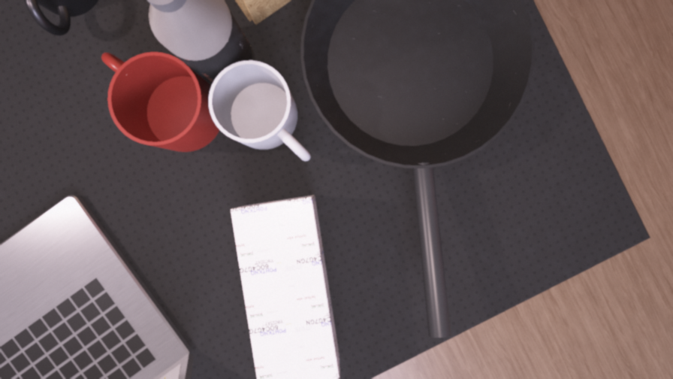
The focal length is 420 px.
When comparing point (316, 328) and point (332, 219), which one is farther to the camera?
point (332, 219)

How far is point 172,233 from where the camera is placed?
476 mm

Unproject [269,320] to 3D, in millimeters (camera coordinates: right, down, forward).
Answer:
(-65, 126, 406)

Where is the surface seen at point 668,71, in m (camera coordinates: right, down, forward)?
(1.052, -0.375, 1.337)

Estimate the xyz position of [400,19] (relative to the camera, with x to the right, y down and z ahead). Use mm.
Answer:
(72, -190, 471)

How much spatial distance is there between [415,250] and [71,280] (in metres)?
0.382

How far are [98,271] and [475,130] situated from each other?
440 mm

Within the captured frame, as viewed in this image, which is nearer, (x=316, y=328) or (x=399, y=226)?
(x=316, y=328)

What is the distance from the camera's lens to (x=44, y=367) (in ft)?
1.520

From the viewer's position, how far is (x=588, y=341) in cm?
134.5

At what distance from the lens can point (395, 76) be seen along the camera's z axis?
47.2 cm

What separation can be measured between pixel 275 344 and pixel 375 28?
1.152ft

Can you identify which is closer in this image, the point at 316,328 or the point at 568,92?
the point at 316,328

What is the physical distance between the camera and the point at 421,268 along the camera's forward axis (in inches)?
18.84

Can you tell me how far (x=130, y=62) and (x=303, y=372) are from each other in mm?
336

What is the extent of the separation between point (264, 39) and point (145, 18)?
13.5cm

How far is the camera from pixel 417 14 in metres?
0.471

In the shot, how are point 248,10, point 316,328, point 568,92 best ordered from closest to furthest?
1. point 316,328
2. point 248,10
3. point 568,92

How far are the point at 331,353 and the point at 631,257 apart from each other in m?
1.331

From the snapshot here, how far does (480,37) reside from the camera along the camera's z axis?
47.2 cm

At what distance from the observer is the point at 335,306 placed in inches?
18.82

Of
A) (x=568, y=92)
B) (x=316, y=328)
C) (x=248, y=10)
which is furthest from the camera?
(x=568, y=92)

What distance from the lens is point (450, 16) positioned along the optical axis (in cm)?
47.1
